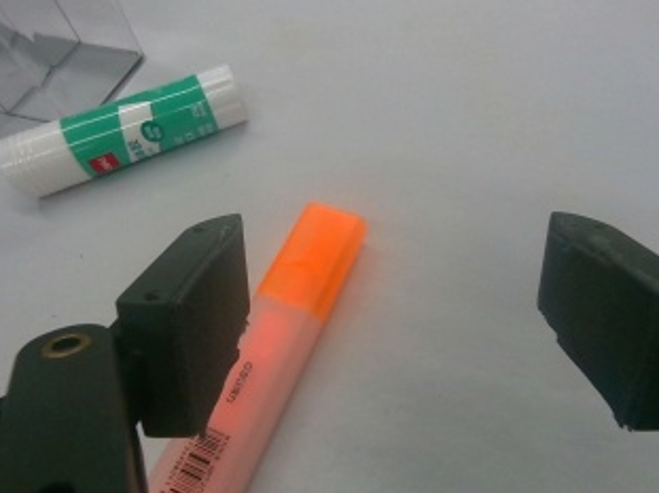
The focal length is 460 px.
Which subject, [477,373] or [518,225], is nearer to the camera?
[477,373]

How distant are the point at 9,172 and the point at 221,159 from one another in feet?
0.258

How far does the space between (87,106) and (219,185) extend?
8.9cm

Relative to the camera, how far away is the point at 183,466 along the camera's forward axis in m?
0.125

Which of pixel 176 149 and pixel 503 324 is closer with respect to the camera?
pixel 503 324

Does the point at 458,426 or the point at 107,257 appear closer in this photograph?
the point at 458,426

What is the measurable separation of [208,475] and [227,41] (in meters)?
0.215

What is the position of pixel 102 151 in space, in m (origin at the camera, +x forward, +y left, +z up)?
(0.191, 0.090, 0.038)

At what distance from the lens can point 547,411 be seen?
0.134 meters

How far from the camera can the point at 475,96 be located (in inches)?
8.24

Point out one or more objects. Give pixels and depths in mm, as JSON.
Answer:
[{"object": "glue stick", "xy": [121, 130], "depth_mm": 189}, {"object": "orange highlighter", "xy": [306, 271], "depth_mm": 151}]

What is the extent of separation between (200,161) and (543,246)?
146 millimetres

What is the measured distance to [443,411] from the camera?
13.8 centimetres

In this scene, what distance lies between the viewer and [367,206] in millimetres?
183

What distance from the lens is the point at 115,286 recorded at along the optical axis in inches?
6.91

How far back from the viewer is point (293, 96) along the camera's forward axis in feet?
0.728

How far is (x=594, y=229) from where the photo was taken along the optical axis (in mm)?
86

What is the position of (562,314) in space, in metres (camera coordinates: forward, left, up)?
(0.089, -0.047, -0.014)
